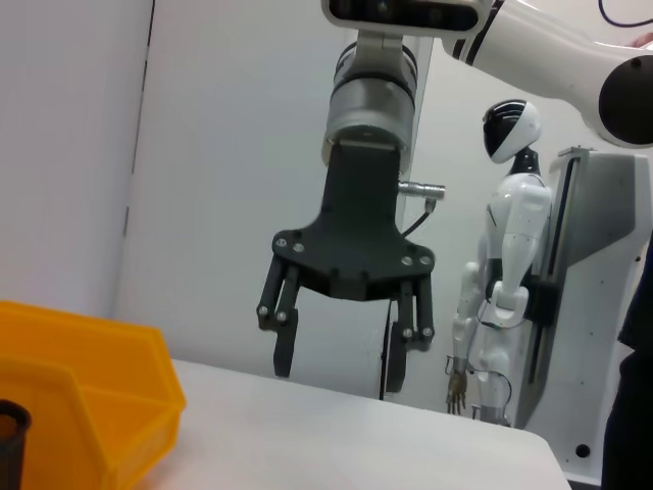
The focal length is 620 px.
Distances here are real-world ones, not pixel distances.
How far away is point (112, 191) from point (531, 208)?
139.3 centimetres

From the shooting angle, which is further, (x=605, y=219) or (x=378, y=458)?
(x=605, y=219)

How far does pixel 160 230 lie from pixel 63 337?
0.38 m

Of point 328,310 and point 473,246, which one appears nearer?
point 328,310

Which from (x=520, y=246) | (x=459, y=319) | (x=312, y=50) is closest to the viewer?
(x=312, y=50)

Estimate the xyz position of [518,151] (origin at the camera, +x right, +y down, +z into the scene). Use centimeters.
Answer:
(68.2, -32.8, 214.0)

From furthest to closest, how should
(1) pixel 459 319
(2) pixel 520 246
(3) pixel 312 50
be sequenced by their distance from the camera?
1. (1) pixel 459 319
2. (2) pixel 520 246
3. (3) pixel 312 50

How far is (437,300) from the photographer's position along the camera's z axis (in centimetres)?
265.6

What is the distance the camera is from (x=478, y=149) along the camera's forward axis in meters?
2.58

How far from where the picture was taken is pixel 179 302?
91.6cm

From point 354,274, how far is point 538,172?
1927 mm

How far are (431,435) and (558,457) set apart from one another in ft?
4.95

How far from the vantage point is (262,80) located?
87.4 cm

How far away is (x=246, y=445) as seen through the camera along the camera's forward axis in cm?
62.6

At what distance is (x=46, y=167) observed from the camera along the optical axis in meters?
0.71

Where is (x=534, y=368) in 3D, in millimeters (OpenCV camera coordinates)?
(699, 394, 2041)

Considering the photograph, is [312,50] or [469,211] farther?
[469,211]

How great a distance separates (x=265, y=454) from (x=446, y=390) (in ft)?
7.08

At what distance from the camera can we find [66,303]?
807mm

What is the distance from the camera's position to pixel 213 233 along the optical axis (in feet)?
2.96

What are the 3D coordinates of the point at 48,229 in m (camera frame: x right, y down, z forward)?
(-0.318, -0.021, 0.736)

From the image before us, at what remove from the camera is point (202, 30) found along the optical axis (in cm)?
88.3

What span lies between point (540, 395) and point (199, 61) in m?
1.61
